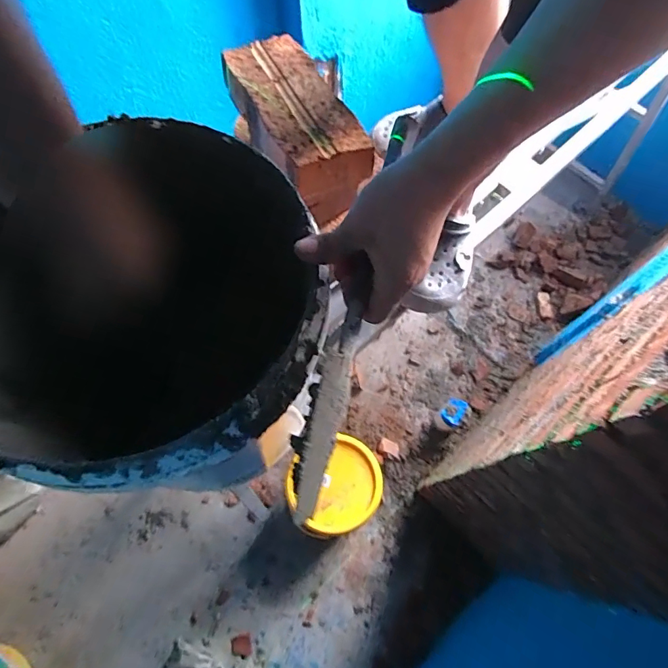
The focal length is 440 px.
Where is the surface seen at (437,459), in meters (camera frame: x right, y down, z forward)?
(0.317, 0.385, 1.327)

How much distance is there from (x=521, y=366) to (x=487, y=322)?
0.19m

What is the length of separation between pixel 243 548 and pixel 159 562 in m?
0.23

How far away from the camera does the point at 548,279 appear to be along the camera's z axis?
1.58m

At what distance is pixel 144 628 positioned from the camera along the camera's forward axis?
1146 millimetres

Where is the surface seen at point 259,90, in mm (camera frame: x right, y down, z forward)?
(-85, -280, 512)

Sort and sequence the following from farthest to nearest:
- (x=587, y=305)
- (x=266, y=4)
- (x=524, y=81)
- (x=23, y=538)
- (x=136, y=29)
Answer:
(x=587, y=305) → (x=23, y=538) → (x=266, y=4) → (x=136, y=29) → (x=524, y=81)

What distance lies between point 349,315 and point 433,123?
1.996 feet

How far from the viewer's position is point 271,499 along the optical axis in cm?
130.5

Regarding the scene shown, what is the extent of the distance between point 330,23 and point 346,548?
146.4cm

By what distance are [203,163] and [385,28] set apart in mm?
1198

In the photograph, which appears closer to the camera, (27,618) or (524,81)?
(524,81)

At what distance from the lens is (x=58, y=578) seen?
4.100 feet

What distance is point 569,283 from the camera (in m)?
1.56

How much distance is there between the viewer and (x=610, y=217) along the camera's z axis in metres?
1.67

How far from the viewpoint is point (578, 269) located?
1.58m

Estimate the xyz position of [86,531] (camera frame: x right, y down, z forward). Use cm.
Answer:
(-72.2, 57.6, 128.9)

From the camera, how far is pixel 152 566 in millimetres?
1226

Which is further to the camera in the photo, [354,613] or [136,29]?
[354,613]

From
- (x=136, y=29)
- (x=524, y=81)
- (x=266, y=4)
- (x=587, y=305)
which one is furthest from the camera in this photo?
(x=587, y=305)

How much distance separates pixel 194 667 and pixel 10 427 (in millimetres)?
966

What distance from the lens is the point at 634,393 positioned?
1.339ft

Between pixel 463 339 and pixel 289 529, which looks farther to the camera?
pixel 463 339
